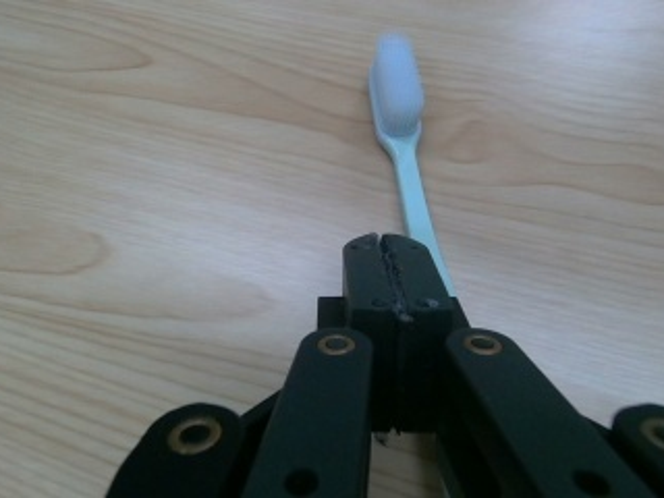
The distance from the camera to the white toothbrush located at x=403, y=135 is 0.12 metres.
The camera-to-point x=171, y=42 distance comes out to 0.15 metres.
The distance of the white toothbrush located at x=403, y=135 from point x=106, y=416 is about 0.11 metres.
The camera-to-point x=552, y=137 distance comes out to 0.12 metres.
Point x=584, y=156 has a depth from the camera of 0.12 metres.
